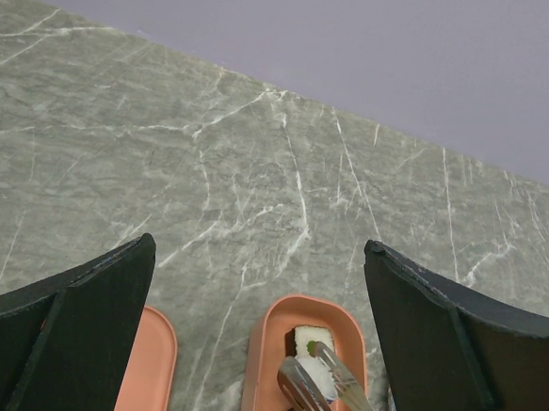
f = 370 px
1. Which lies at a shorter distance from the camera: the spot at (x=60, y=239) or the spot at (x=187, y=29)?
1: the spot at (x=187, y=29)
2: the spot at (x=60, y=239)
2
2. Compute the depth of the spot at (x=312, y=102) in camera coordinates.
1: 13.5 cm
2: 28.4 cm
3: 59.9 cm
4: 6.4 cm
3
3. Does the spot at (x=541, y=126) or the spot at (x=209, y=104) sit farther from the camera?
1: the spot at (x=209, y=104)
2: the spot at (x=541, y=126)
2
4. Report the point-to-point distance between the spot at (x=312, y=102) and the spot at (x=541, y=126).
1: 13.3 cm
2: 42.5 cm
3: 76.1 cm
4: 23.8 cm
2
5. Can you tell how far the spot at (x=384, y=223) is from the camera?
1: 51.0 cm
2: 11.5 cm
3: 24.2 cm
1
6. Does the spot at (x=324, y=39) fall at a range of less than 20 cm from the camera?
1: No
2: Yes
1
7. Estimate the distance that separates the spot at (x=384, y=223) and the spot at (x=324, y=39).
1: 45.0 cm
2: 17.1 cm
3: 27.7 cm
3
